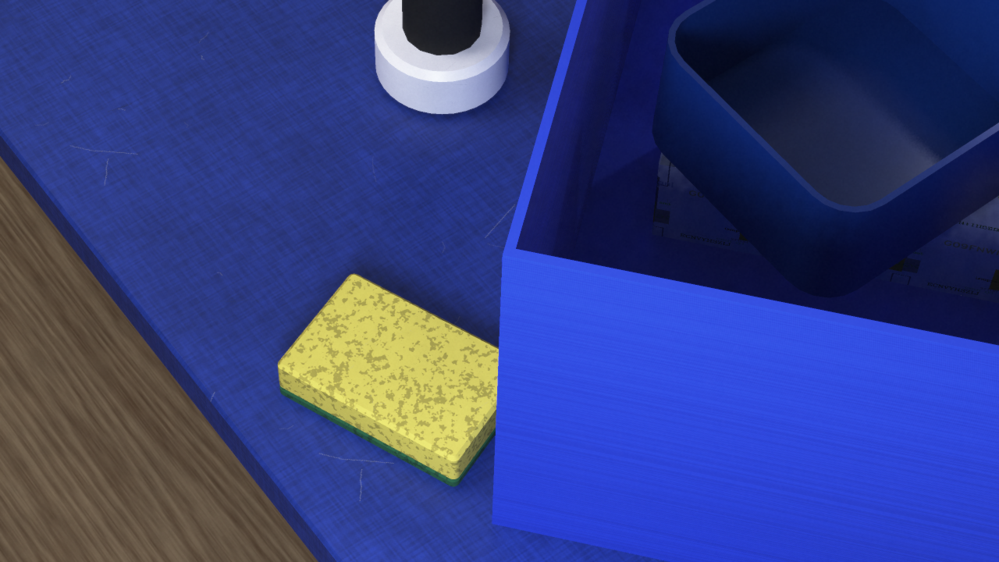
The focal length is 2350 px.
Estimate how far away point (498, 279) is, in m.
1.236
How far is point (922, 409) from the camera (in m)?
0.989
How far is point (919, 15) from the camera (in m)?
1.221
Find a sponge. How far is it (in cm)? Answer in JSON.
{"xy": [396, 378], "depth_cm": 116.5}
